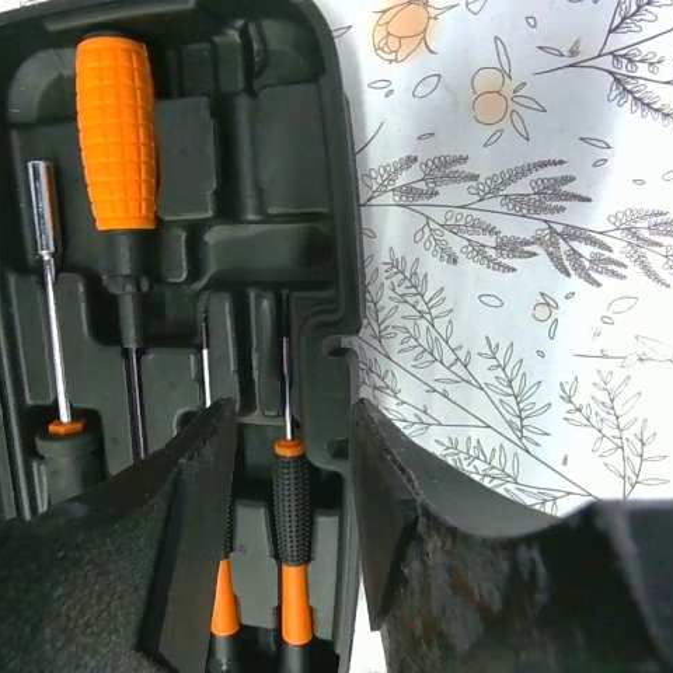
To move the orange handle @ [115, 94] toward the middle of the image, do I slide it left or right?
right
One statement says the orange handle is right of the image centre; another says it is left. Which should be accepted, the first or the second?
the second
